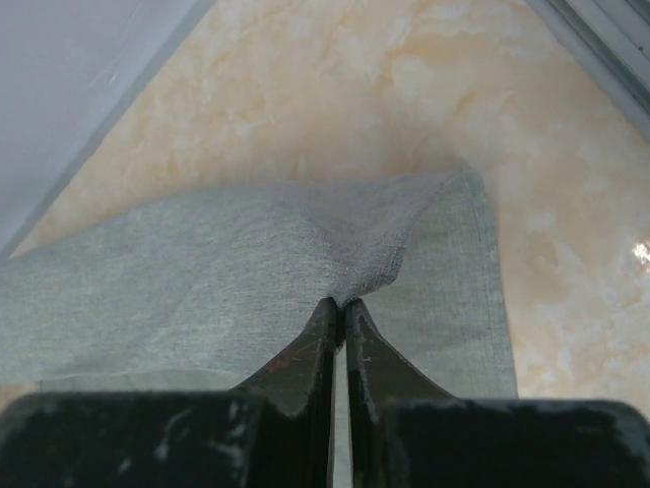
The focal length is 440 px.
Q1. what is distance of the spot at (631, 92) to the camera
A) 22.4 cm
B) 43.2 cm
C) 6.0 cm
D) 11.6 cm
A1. A) 22.4 cm

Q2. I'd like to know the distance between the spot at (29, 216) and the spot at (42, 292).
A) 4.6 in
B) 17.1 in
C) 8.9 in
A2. C) 8.9 in

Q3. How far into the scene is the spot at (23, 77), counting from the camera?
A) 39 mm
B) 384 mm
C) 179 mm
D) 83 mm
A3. B) 384 mm

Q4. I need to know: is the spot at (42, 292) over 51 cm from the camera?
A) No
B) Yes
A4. A) No

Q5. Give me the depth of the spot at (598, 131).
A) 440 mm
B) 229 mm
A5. B) 229 mm

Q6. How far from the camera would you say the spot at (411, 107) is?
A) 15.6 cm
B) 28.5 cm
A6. B) 28.5 cm

